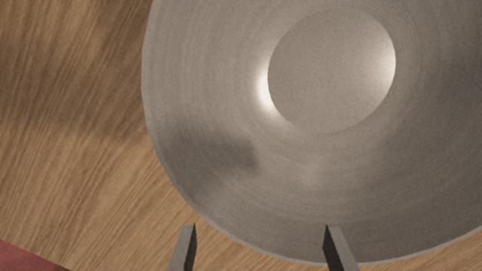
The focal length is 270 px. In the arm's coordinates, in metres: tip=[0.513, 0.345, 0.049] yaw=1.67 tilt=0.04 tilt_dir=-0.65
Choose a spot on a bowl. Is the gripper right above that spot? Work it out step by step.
Bowl: pixel (321, 120)
Going straight down, the gripper lands at: (258, 176)
Error right in the image ~ 0.042 m
Error up in the image ~ 0.032 m
Image right, in the arm's axes = (cos(yaw), sin(yaw)) = (cos(1.67), sin(1.67)) = (-0.099, 0.995)
Image up, in the arm's axes = (-sin(yaw), cos(yaw)) = (-0.995, -0.099)
Move = error right * image right + error up * image up = 0.042 * (-0.099, 0.995) + 0.032 * (-0.995, -0.099) = (-0.036, 0.039) m
Goal = tip + move = (0.513, 0.345) + (-0.036, 0.039) = (0.477, 0.384) m
Distance to move = sqrt((-0.036)**2 + 0.039**2) = 0.053 m
Lined up (within 0.02 m)? 0.053 >= 0.02, so no
